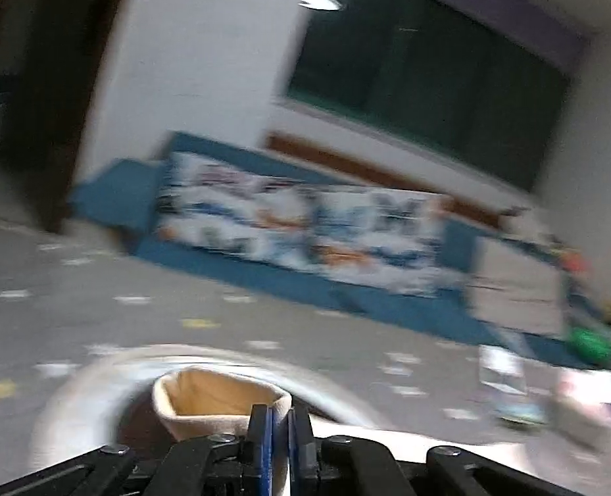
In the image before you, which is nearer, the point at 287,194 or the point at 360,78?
the point at 287,194

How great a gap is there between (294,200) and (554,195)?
6.891 ft

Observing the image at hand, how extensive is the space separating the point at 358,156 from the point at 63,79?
2202 mm

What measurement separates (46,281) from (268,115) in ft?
6.009

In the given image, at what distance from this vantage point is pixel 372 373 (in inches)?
21.83

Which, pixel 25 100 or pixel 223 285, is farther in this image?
pixel 25 100

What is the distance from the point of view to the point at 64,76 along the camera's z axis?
311.1cm

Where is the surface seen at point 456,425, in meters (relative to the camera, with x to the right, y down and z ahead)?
(0.171, 0.193, 0.500)

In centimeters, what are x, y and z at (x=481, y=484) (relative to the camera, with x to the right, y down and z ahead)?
(3.5, 4.5, 8.2)

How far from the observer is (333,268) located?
6.699 feet

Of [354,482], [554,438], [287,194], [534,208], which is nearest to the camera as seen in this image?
[354,482]

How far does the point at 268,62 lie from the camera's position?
213.1cm

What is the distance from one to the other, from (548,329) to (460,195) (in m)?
1.042

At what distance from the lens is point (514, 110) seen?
3.134 meters

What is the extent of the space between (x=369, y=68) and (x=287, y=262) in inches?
63.57

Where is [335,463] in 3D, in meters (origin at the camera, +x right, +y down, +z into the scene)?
(0.007, 0.048, 0.102)

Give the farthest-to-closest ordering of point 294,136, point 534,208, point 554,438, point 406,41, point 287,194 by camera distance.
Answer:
point 534,208, point 406,41, point 294,136, point 287,194, point 554,438

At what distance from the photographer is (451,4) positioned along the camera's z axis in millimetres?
2825

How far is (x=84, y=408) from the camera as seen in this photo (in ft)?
1.095

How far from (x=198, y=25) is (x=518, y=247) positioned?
1.949 m

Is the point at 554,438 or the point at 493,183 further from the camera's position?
the point at 493,183

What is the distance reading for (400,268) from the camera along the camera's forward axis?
216.6 cm

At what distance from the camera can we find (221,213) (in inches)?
75.07
